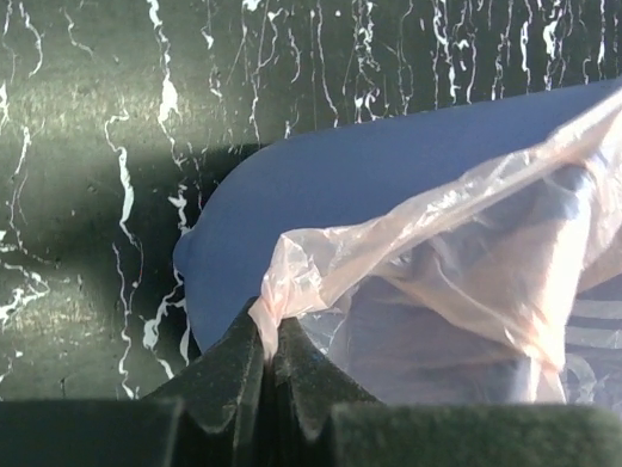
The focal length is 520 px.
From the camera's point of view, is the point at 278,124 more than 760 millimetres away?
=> no
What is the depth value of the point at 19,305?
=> approx. 30.2 centimetres
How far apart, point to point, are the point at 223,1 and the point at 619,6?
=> approx. 60.2 centimetres
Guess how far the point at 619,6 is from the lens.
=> approx. 71.5 centimetres
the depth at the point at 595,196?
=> approx. 14.9 centimetres
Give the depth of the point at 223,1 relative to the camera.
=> approx. 36.5 centimetres
